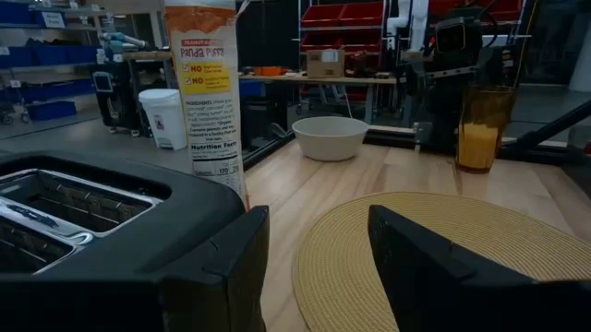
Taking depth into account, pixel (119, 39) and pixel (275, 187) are four hundred two centimetres apart.
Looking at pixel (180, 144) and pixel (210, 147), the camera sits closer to pixel (210, 147).
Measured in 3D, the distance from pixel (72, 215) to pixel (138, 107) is four hundred ten centimetres.
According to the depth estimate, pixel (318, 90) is four hundred seven centimetres from the camera.
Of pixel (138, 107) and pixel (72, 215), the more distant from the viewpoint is pixel (138, 107).
